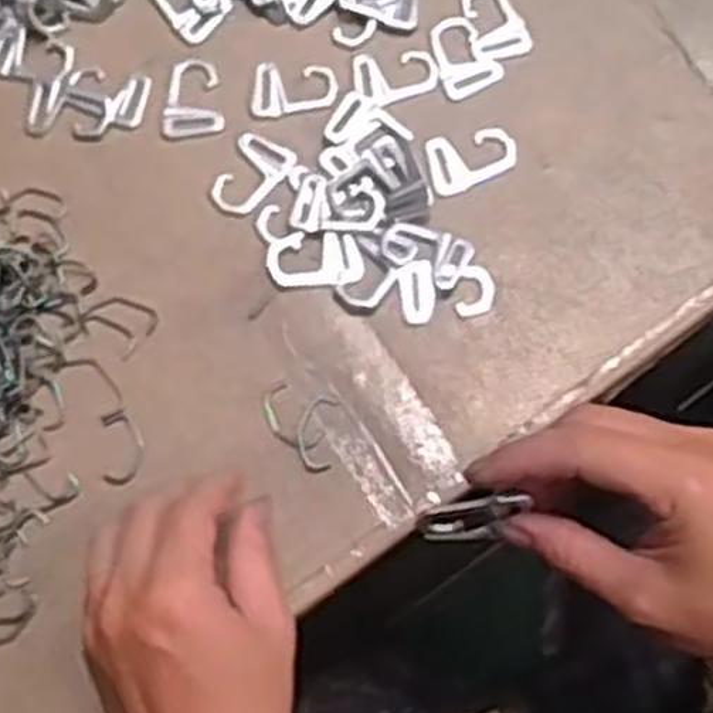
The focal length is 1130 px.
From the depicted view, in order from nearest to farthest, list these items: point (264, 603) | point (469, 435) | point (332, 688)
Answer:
point (264, 603) < point (469, 435) < point (332, 688)

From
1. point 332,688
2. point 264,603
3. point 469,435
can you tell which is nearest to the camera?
point 264,603

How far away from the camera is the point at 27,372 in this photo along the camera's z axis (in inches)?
20.70

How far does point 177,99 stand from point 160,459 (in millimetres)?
181

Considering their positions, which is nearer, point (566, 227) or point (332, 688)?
point (566, 227)

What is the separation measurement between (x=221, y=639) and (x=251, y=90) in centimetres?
28.2

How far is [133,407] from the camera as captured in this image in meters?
0.522

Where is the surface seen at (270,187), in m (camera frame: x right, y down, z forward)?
(-0.042, -0.081, 0.545)

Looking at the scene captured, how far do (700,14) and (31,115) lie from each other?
1.101 ft

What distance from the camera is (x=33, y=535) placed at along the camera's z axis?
20.02 inches

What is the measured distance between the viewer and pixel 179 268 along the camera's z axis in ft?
1.761

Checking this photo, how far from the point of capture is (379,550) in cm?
49.9

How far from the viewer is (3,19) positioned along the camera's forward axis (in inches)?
22.64

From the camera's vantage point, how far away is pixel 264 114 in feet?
1.827

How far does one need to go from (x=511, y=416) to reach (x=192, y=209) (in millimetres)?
182

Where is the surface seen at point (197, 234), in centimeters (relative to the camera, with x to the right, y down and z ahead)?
(-7.6, -5.8, 54.1)

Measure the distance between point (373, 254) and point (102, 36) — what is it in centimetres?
18.1

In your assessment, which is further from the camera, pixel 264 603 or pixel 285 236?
pixel 285 236

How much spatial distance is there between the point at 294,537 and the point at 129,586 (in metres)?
0.111

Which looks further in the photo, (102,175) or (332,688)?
(332,688)

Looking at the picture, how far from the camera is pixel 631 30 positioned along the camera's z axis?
1.814ft

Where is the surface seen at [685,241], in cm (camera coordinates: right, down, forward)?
(15.4, -5.4, 52.2)

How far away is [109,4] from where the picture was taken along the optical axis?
22.57 inches
